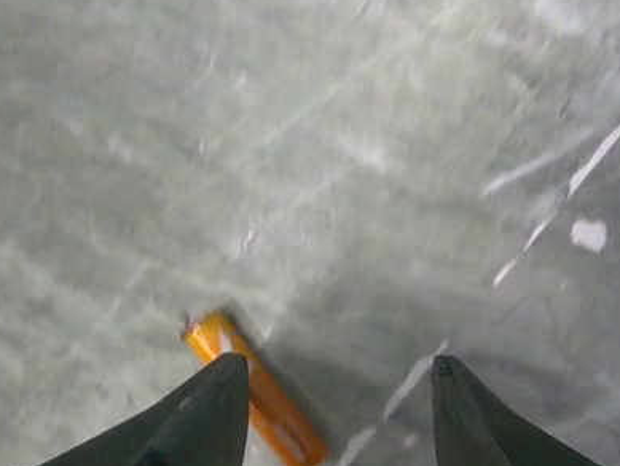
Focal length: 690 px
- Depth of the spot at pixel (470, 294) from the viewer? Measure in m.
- 0.145 m
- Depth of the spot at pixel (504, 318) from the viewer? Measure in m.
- 0.144 m
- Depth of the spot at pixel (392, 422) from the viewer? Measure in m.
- 0.156 m
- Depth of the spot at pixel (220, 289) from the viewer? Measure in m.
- 0.163 m
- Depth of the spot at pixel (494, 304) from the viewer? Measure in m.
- 0.144 m
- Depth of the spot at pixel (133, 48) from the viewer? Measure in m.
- 0.159 m
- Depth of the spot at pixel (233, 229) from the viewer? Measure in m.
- 0.159 m
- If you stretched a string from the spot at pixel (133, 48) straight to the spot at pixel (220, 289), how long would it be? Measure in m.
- 0.057 m
